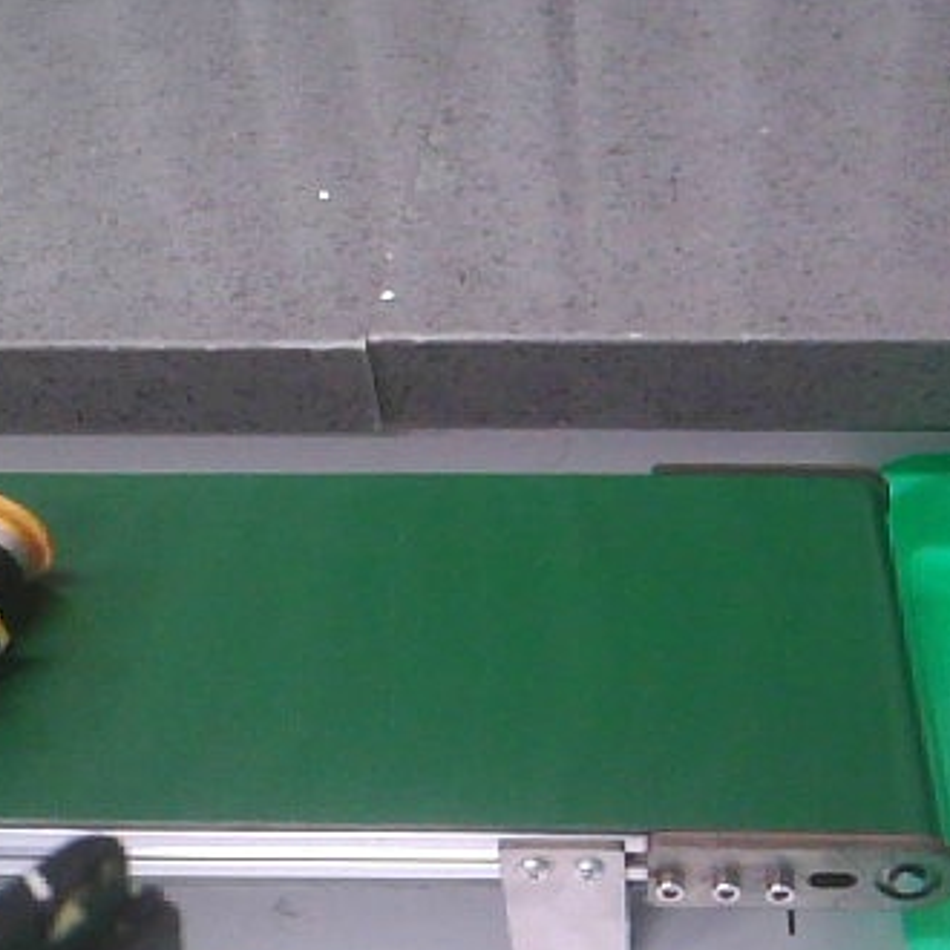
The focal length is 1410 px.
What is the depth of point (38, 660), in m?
0.42
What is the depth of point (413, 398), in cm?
51.9
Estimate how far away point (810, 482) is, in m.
0.47
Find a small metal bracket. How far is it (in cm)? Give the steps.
Pixel: (565, 885)
Endpoints: (508, 914), (626, 914)
Apparent size = 626 - 508 = 118 px
Physical size ≈ 3.2 cm
Depth = focal length * physical size / apparent size = 1410 * 3.2 / 118 = 38.2 cm
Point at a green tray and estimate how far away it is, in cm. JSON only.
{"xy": [318, 654], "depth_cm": 42.3}
